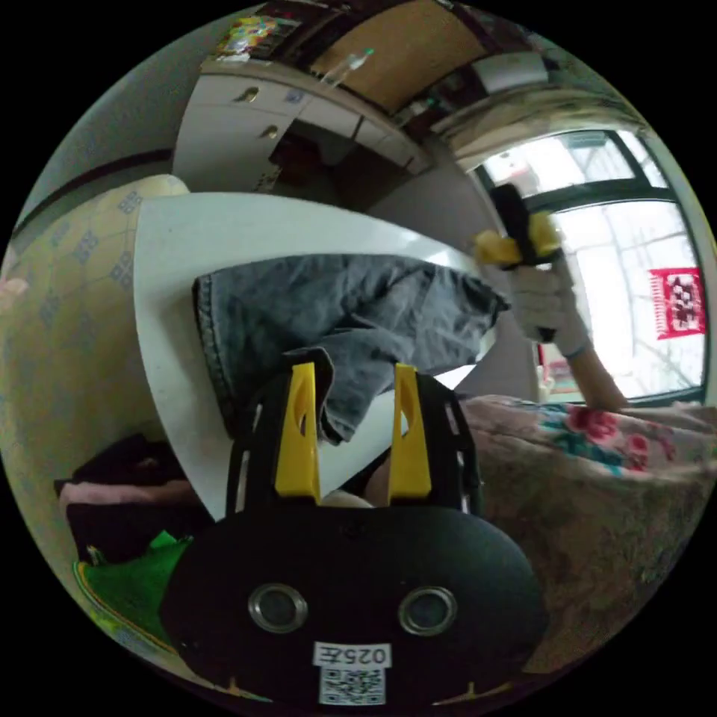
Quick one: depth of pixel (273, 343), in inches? Estimated at 8.4 inches.
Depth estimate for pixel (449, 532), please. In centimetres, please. Looks like 4.3 centimetres.
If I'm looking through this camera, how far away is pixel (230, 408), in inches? Estimated at 6.9 inches.
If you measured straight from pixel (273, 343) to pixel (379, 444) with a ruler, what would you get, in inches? 8.4 inches
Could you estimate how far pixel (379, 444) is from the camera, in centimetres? Approximately 31.2 centimetres.
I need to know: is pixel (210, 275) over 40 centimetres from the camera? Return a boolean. False
